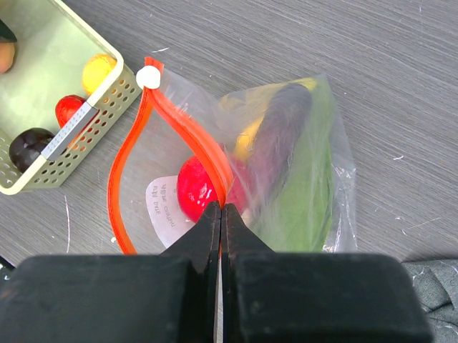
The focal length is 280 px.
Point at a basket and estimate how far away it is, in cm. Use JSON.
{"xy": [56, 42], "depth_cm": 41.6}
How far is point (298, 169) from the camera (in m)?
0.33
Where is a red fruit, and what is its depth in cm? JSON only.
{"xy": [69, 103], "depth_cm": 34.9}
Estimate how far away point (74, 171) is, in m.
0.40
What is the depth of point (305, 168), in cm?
32.9
